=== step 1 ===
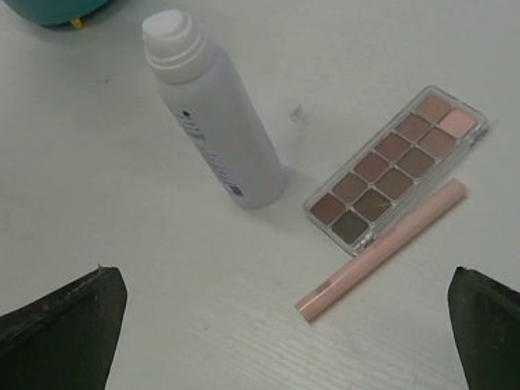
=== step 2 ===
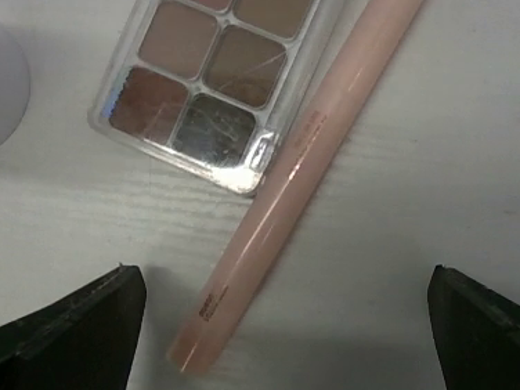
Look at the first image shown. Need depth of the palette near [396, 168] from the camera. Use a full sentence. The palette near [396, 168] lies at roughly 0.361m from the camera.
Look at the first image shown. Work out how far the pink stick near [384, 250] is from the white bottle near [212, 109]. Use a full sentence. The 3D distance between the pink stick near [384, 250] and the white bottle near [212, 109] comes to 0.134m.
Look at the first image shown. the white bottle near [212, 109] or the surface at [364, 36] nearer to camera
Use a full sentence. Between the white bottle near [212, 109] and the surface at [364, 36], the lens is nearest to the white bottle near [212, 109].
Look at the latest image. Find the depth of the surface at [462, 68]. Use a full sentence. The depth of the surface at [462, 68] is 0.149m.
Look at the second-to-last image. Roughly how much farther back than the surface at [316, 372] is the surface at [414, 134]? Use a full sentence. The surface at [414, 134] is farther from the camera than the surface at [316, 372] by 0.056m.
